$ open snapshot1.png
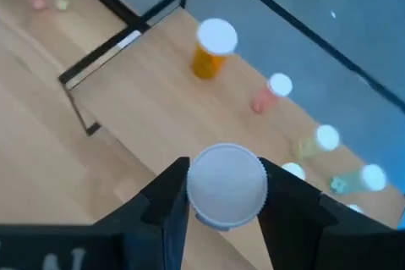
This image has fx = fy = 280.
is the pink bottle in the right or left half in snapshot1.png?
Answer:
right
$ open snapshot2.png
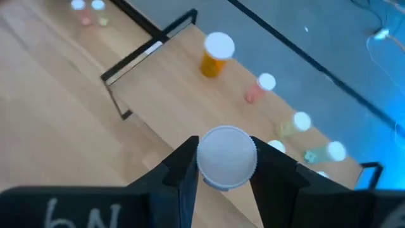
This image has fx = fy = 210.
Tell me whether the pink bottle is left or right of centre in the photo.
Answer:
right
